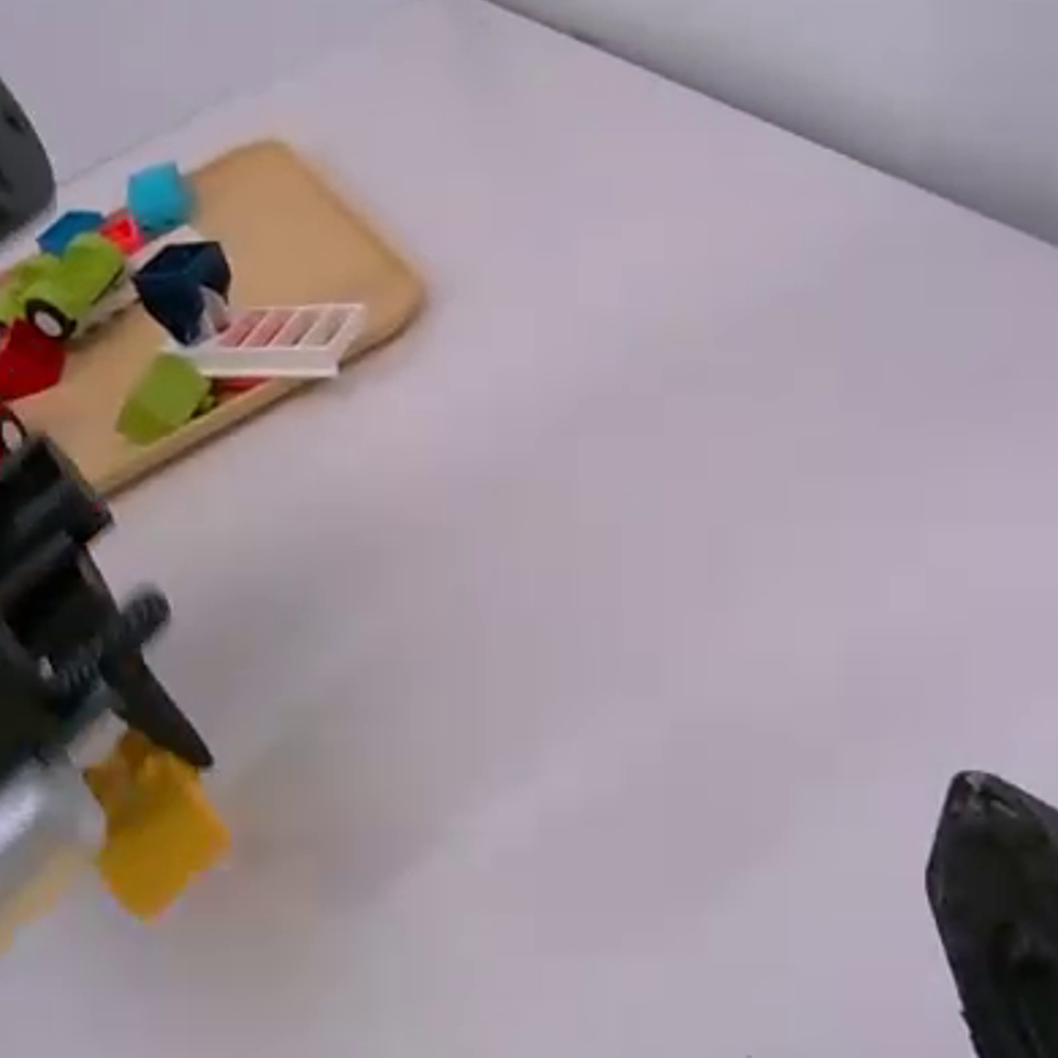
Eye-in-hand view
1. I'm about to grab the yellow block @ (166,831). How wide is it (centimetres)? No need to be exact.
4 centimetres
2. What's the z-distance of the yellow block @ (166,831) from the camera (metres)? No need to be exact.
0.28 metres
